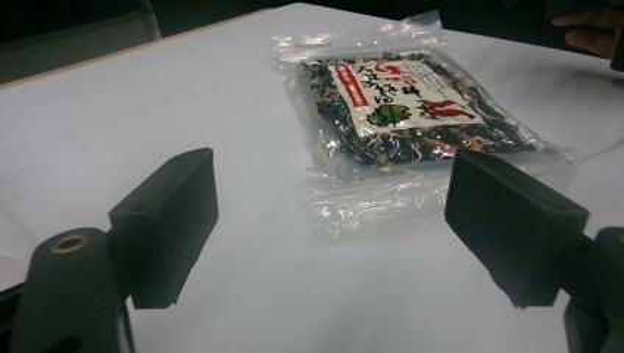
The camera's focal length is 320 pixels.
> Compute the depth of the spot at column 315, row 36 in camera coordinates. Report lengths in centimeters. A rough figure will do. Digits only.
43
> Give the 3D distance separating the spot at column 427, row 206 and the spot at column 208, row 299. Report lengths in centimeters. A rough figure will do. Digits only.
14
> How far does the spot at column 480, row 216 lie from the point of view of this shot (centimeters)? A rough figure will do. Digits only.
9
